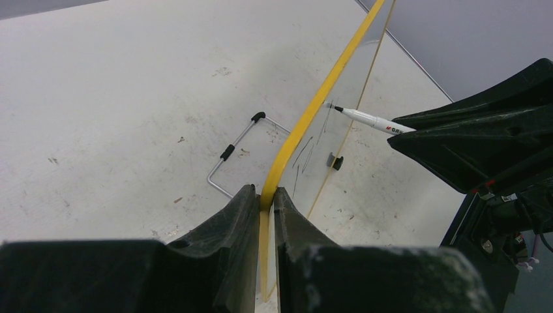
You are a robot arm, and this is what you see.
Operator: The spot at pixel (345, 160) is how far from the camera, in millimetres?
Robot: Along the camera's viewing axis, the spot at pixel (345, 160) is 519 millimetres out.
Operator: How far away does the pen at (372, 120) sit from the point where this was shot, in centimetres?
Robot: In camera coordinates, the pen at (372, 120) has a depth of 23.2 centimetres.
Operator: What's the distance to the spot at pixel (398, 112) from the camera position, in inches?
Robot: Seen from the camera, the spot at pixel (398, 112) lies at a depth of 25.2 inches.
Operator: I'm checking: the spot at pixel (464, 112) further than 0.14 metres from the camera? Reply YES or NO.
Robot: YES
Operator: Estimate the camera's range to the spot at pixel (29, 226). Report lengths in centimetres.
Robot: Relative to the camera, the spot at pixel (29, 226) sits at a depth of 30.8 centimetres.
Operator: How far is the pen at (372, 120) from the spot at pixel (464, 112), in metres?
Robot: Measured point to point, the pen at (372, 120) and the spot at pixel (464, 112) are 0.073 metres apart.
